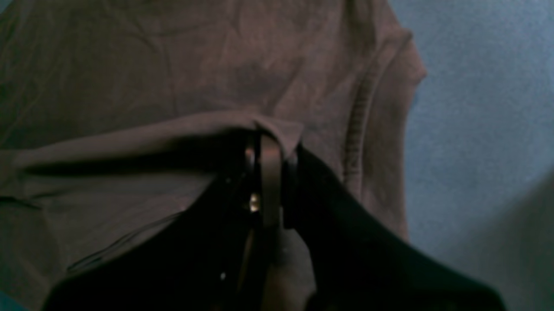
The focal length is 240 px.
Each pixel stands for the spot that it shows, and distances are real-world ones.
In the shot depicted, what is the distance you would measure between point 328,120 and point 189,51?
9.3 centimetres

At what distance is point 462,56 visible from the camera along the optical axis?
123 mm

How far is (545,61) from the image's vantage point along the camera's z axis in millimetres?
115

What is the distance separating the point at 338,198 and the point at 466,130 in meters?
0.091

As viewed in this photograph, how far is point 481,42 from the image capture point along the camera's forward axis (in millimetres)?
122

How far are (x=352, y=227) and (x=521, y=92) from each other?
0.124 meters

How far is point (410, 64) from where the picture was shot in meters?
0.121

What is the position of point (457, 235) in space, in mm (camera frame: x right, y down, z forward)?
(83, 37, 109)

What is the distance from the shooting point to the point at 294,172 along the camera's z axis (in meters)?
0.088

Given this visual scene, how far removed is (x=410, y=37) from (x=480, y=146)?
0.215ft

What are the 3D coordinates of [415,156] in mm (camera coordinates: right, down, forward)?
(69, 0, 118)

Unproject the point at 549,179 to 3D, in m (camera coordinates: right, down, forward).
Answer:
(0.124, 0.011, 0.106)

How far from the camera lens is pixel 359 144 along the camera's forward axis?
115 millimetres

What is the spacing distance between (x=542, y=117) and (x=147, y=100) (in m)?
0.207

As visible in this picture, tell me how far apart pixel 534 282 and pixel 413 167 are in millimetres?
69

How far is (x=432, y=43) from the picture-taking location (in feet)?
0.415

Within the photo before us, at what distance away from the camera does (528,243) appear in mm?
103

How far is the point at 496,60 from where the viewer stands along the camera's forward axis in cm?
11.9
